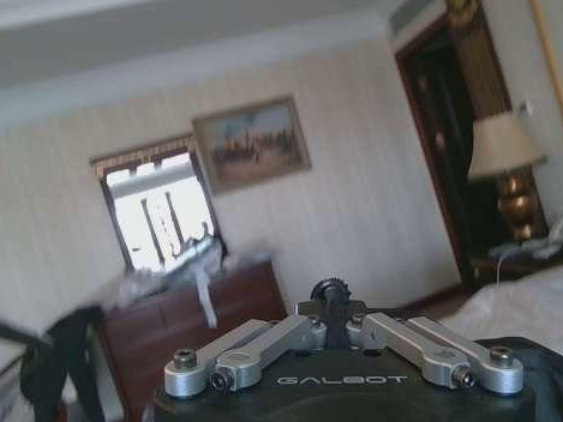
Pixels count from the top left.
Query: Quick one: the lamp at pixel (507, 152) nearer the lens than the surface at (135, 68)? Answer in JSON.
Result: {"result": true}
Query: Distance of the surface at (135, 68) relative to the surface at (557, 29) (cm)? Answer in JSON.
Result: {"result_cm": 277}
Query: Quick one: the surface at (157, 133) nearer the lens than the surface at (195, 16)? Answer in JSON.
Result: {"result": false}
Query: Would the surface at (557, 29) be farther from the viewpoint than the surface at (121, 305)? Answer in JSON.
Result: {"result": false}
